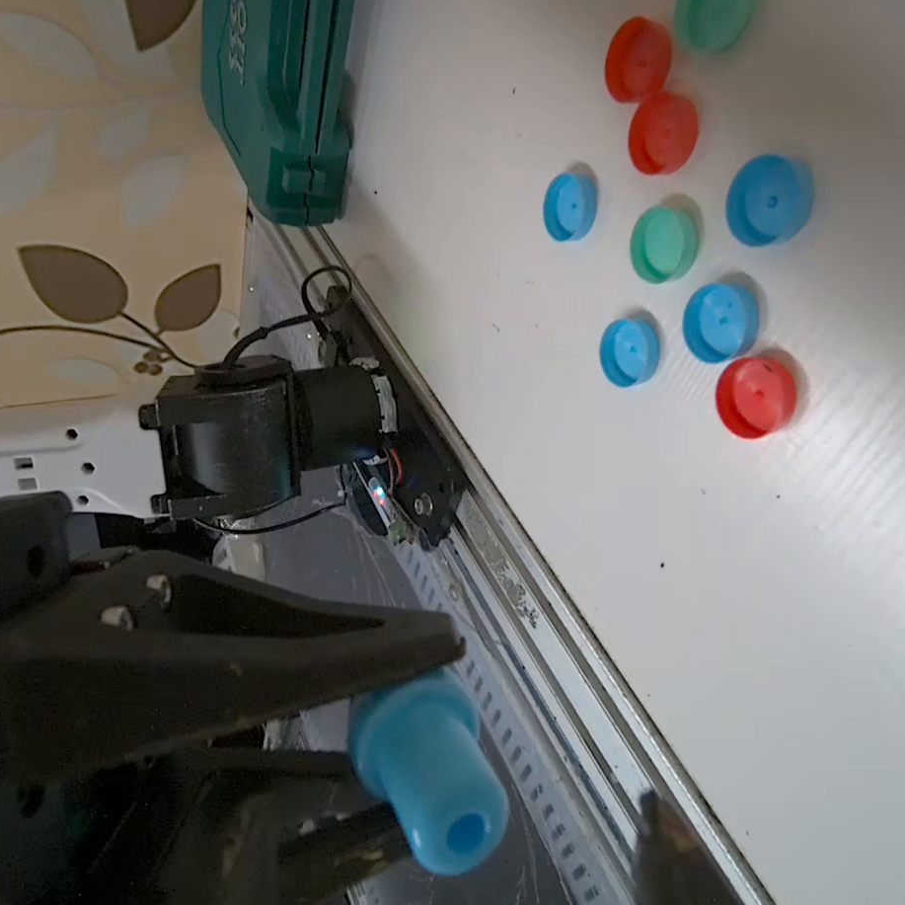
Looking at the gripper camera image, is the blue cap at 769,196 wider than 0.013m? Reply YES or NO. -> YES.
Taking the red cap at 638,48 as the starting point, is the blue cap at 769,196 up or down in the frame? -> Down.
